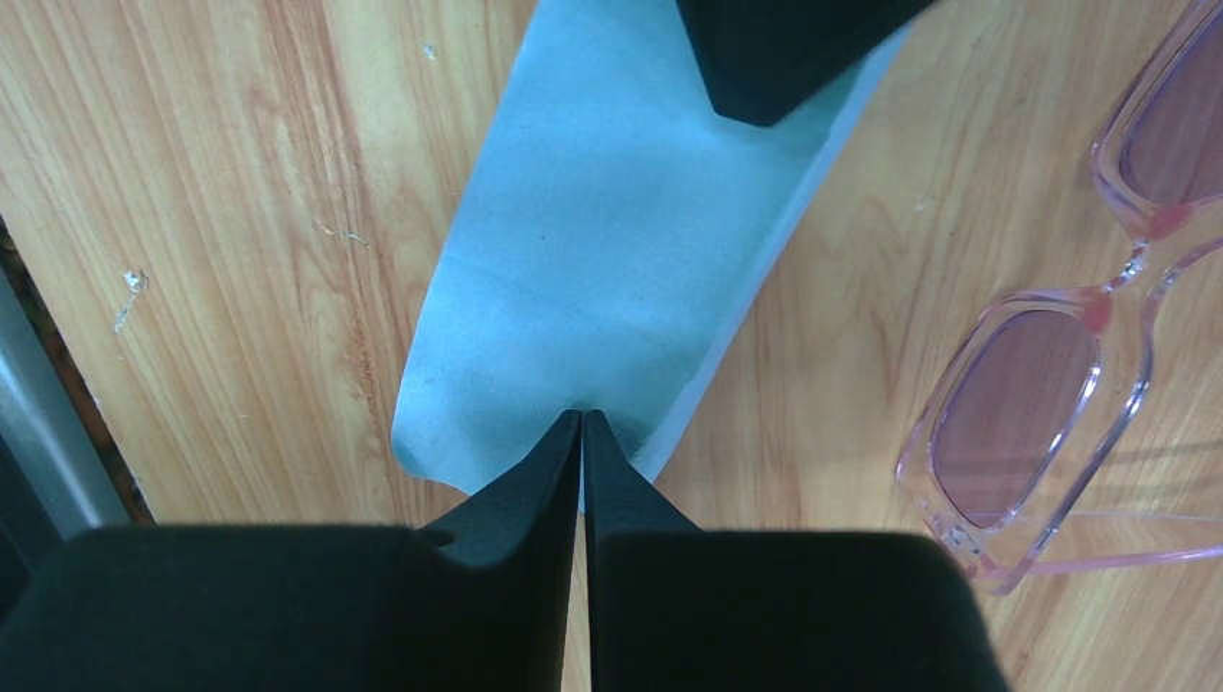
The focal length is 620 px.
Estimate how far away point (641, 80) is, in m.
0.118
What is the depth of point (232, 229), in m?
0.124
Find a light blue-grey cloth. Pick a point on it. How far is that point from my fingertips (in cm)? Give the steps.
Where the fingertips would meet: pixel (581, 423), depth ≈ 14.9 cm
Light blue-grey cloth: pixel (635, 205), depth ≈ 12.8 cm
Ahead = object depth - fingertip depth = 12.8 - 14.9 = -2.1 cm
Right of the fingertips ≈ 1.2 cm
Down from the fingertips ≈ -4.8 cm
Straight-line distance = sqrt(ahead^2 + right^2 + down^2) = sqrt((-2.1)^2 + 1.2^2 + (-4.8)^2) = 5.4 cm
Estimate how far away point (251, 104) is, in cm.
11.4
